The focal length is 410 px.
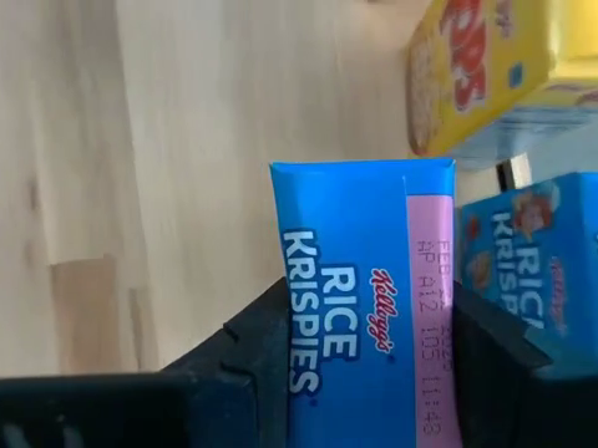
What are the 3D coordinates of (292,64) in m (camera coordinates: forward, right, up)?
(0.226, -0.004, 0.089)

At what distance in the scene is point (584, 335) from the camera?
10.1cm

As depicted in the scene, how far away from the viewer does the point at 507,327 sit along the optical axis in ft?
0.234

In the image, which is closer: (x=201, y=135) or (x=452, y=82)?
(x=452, y=82)

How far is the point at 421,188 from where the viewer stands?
8.5 centimetres

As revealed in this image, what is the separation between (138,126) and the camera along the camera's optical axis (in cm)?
22.0

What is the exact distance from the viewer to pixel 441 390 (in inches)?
3.26

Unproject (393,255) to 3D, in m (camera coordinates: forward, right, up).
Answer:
(0.085, 0.020, -0.007)

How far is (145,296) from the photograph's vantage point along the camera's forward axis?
0.258 metres

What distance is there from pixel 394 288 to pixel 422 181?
24 millimetres

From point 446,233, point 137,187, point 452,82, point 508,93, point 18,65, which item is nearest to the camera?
point 446,233

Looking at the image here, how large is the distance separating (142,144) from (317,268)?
167 millimetres

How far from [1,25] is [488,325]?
32.6 cm

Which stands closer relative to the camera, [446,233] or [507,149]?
[446,233]

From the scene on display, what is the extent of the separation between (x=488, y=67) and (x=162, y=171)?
0.163 m

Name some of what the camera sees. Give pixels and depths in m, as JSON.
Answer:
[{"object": "held box", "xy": [359, 310], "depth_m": 0.084}]

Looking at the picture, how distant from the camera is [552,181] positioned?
11.4 centimetres

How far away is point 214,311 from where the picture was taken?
214 mm
